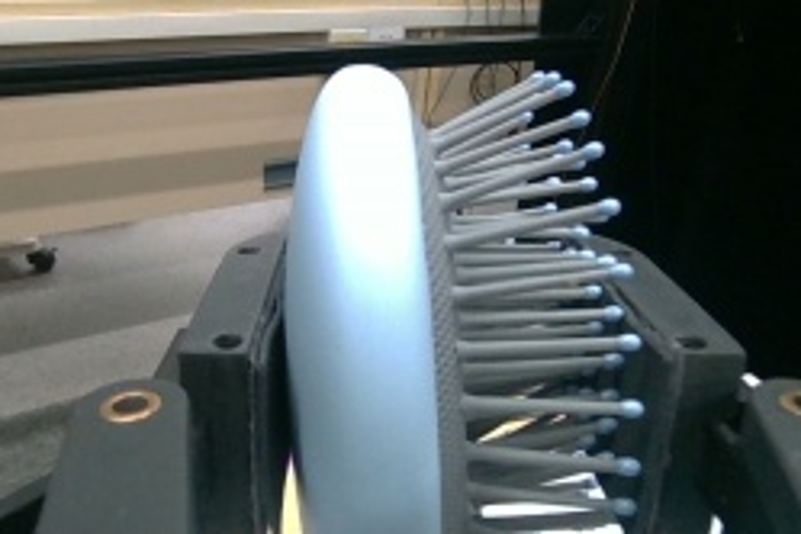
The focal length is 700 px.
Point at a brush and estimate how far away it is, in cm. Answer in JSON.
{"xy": [490, 403], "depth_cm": 8.1}
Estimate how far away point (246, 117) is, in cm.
136.9
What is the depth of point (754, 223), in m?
1.32
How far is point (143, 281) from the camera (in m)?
1.79
